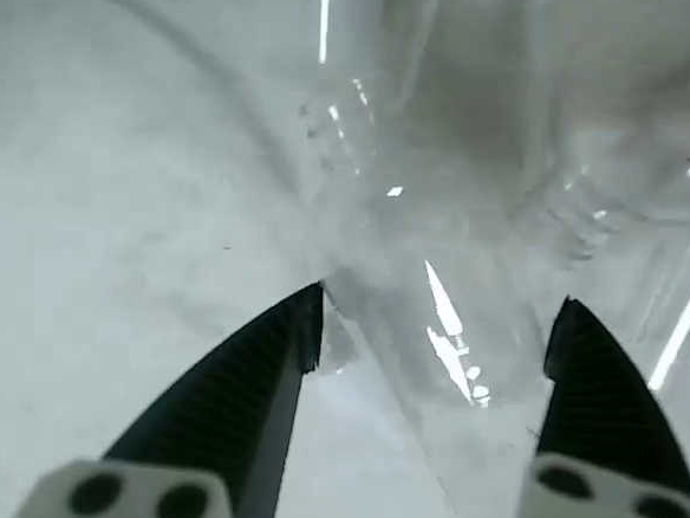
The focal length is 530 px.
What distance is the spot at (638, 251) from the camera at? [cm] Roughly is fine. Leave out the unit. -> 14
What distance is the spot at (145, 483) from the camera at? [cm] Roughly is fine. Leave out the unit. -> 8
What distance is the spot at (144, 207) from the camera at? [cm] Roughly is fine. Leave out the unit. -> 15
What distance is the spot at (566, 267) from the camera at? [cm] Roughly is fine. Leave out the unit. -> 14
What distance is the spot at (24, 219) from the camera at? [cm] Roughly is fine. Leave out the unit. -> 15
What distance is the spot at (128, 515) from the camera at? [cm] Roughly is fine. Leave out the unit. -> 7
